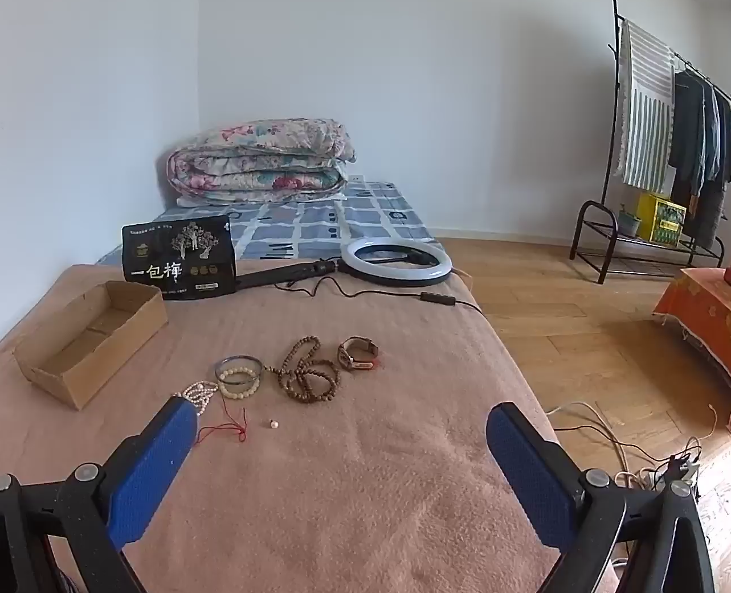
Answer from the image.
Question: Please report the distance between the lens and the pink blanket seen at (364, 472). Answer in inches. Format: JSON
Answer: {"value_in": 13.2}

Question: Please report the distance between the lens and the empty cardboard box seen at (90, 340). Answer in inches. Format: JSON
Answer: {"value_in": 18.4}

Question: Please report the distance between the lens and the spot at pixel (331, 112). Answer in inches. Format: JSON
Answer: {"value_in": 61.7}

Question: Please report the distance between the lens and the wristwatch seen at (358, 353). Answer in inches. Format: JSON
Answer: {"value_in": 20.1}

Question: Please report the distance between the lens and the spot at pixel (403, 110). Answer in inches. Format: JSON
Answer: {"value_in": 62.4}

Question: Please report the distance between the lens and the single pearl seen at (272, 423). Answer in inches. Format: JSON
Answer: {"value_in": 14.9}

